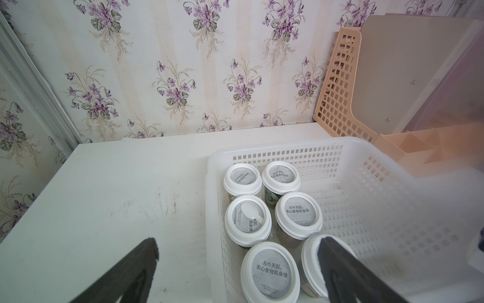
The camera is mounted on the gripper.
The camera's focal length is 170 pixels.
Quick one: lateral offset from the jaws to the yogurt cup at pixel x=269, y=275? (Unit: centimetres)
Right: 3.8 cm.
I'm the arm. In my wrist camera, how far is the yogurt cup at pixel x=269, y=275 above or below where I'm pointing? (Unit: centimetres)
Down: 13.3 cm.
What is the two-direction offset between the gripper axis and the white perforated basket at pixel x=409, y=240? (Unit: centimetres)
Right: 28.6 cm; down: 16.8 cm.
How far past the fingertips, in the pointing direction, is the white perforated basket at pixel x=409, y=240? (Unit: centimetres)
12.7 cm.
